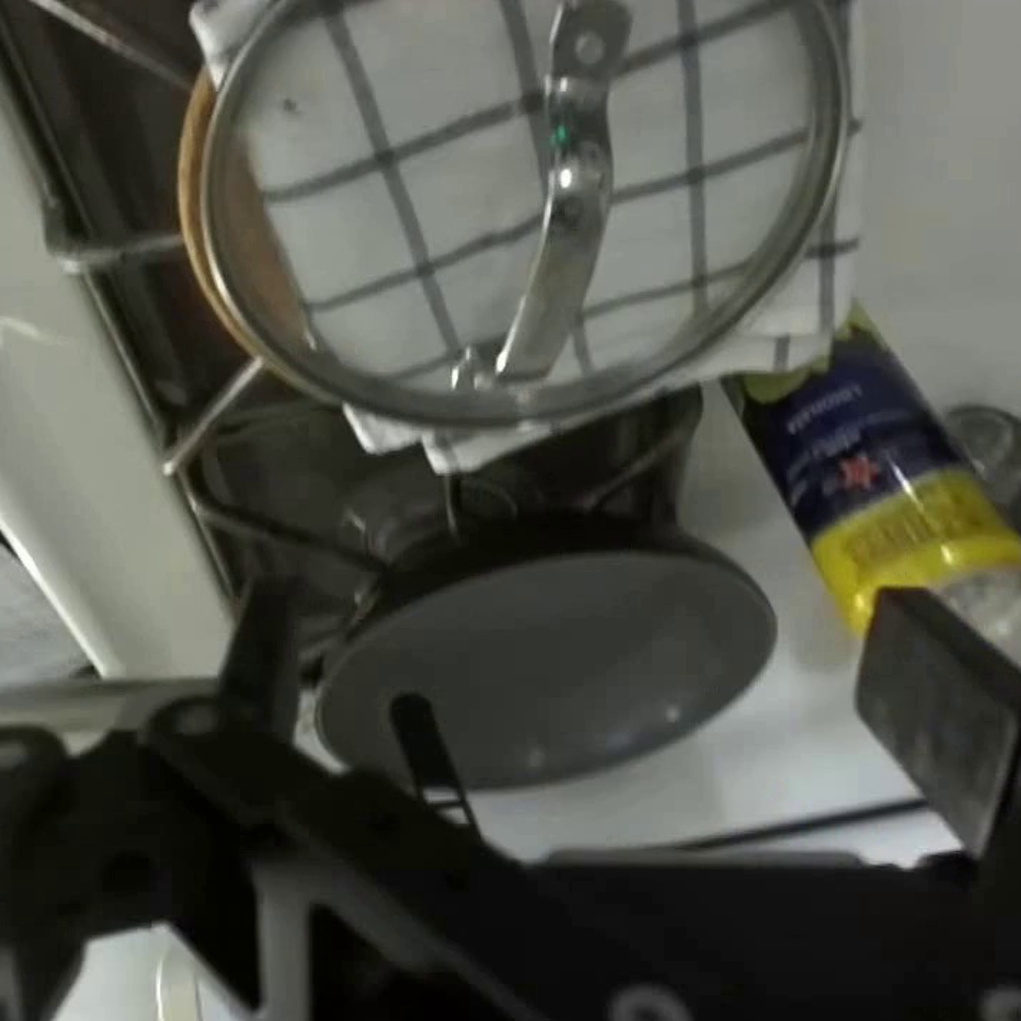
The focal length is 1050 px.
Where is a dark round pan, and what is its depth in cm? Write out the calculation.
Pixel: (578, 631)
Endpoints: (321, 686), (771, 611)
Apparent span = sqrt((771 - 321)^2 + (686 - 611)^2) = 456 px
Physical span ≈ 19.2 cm
Distance = focal length * physical span / apparent span = 1050 * 19.2 / 456 = 44.2 cm
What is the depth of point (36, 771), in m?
0.106
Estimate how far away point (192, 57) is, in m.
0.278
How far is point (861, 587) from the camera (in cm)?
32.9
